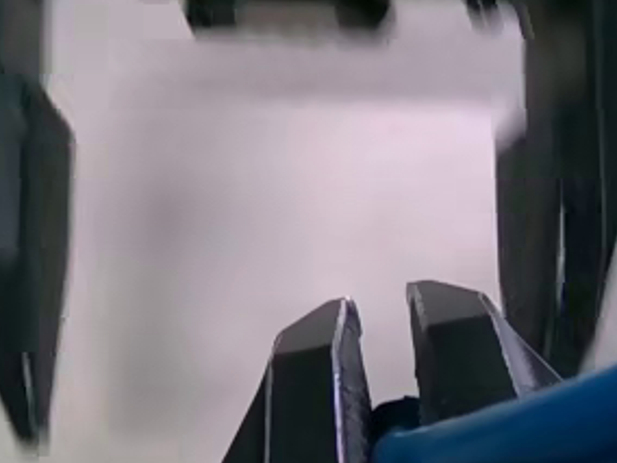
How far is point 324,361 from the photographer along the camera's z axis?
81 mm

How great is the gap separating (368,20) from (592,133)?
41 mm

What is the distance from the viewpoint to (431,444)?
0.064 meters

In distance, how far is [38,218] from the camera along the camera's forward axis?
0.127 meters

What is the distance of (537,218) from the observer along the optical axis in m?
0.129

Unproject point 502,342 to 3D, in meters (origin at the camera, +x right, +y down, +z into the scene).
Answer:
(0.018, 0.010, 0.080)

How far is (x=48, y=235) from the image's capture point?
130 mm

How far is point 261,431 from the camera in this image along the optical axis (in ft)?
0.243

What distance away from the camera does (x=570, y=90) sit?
0.429ft

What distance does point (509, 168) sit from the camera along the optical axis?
145mm

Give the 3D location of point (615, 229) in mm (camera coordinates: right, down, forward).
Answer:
(42, 0, 116)

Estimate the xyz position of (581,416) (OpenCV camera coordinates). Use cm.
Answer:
(1.7, 1.1, 5.2)

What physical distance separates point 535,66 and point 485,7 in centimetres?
1.3

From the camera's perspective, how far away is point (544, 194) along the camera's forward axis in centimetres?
12.8
